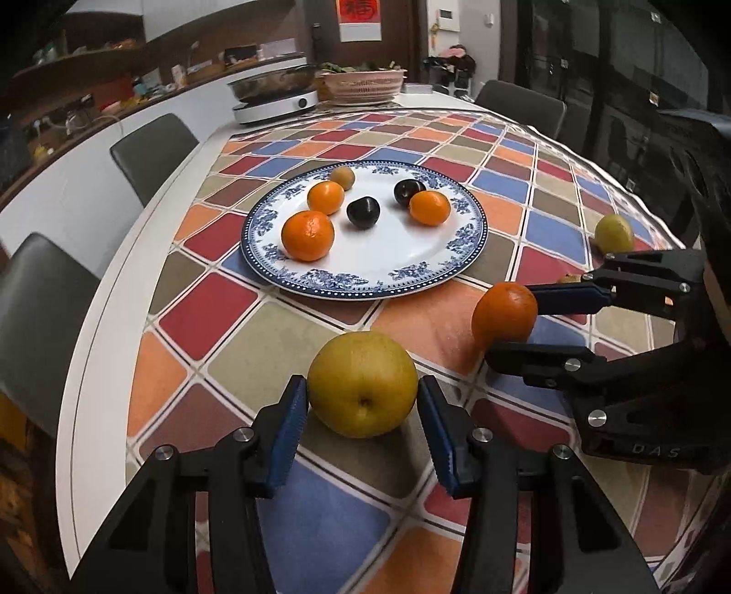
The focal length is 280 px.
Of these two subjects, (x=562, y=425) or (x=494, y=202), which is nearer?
(x=562, y=425)

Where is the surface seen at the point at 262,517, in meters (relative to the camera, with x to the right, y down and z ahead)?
(-0.049, 0.102, 0.105)

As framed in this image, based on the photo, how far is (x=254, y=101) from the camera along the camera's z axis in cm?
56.6

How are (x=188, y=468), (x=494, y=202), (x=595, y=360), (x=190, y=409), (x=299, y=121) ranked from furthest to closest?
(x=299, y=121)
(x=494, y=202)
(x=190, y=409)
(x=595, y=360)
(x=188, y=468)

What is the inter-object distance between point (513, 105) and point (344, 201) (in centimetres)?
80.4

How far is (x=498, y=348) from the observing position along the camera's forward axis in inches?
4.76

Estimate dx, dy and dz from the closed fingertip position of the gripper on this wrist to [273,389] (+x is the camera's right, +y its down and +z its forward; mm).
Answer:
(-51, 10, 20)

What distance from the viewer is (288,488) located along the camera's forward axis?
0.377 feet

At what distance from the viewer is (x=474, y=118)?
1.791ft

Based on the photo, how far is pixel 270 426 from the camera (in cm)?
8.3

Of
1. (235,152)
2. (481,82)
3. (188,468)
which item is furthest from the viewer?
(481,82)

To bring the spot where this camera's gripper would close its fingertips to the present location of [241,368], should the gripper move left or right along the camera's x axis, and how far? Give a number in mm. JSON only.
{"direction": "left", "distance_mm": 74}

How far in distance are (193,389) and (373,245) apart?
0.17 m

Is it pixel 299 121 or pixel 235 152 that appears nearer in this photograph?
pixel 235 152

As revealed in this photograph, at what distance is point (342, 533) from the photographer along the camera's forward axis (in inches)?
3.96

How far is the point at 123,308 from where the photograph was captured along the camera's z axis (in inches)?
7.96

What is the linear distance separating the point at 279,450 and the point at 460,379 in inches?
4.24

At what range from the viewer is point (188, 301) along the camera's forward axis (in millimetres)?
199

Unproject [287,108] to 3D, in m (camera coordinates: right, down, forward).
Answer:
(-0.192, -0.518, 0.566)

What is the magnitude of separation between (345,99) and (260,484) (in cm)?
83.8

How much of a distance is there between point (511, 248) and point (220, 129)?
2.915 feet

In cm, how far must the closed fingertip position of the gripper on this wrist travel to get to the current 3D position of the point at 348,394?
2.6

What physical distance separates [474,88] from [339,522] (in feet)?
7.95

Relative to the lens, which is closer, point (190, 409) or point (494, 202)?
point (190, 409)

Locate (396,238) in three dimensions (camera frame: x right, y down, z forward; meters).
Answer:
(0.028, -0.059, 0.223)

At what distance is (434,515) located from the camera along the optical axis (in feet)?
0.34

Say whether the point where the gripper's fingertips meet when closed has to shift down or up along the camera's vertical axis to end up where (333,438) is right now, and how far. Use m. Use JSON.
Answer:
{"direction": "down", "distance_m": 0.030}
